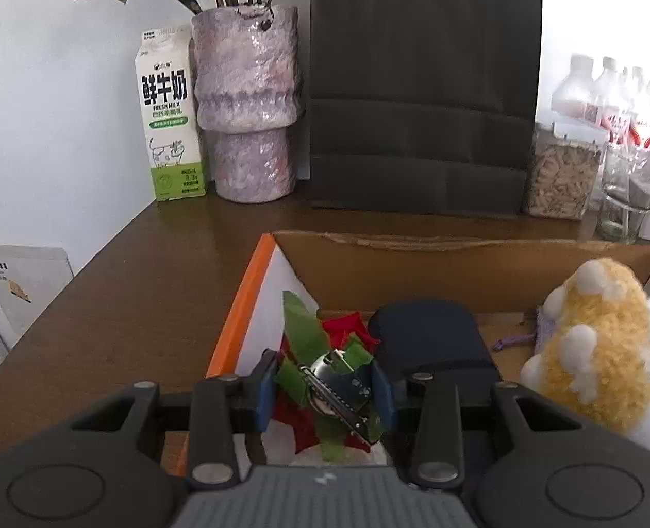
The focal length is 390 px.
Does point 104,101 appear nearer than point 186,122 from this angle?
No

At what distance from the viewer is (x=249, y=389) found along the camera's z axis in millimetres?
105

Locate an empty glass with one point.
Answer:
(624, 210)

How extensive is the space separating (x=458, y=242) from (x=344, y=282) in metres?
0.083

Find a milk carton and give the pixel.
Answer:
(170, 117)

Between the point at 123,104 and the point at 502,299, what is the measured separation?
0.607 meters

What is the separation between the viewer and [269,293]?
0.217 metres

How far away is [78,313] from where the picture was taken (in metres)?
0.293

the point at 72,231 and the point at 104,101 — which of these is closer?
the point at 104,101

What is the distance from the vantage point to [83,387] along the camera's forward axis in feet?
0.739

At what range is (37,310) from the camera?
2.728 ft

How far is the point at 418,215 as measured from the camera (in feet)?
1.456

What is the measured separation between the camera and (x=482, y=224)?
42.5 centimetres

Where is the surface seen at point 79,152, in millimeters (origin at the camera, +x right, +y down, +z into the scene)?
(-452, -206, 584)

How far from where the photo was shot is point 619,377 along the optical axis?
11.4 cm

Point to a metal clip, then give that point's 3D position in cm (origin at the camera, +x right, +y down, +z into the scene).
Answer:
(330, 385), at (0.2, 4.4, 13.5)

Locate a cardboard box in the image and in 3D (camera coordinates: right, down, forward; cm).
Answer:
(433,243), at (7.2, -1.3, 24.8)

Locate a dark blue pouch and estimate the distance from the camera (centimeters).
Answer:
[433,339], 21.8 centimeters

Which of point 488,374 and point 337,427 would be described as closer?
point 337,427

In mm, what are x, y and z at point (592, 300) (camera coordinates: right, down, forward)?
(127, 17, 151)

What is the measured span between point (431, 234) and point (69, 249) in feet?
2.421

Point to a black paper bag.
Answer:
[423, 76]

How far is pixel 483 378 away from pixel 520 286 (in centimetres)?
9.8
